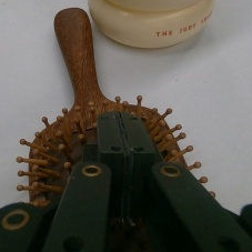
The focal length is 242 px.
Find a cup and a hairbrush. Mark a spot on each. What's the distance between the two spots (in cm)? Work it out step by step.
Cup: at (151, 19), depth ≈ 16.8 cm
Hairbrush: at (76, 57), depth ≈ 17.4 cm
Difference across the image ≈ 5.9 cm
Depth difference = 17.4 − 16.8 = 0.6 cm
Straight-line distance = √(difference across the image² + depth difference²) = √(5.9² + 0.6²) = 5.9 cm
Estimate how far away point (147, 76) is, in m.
0.18
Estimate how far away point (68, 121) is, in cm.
13.0
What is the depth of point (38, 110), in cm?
17.1
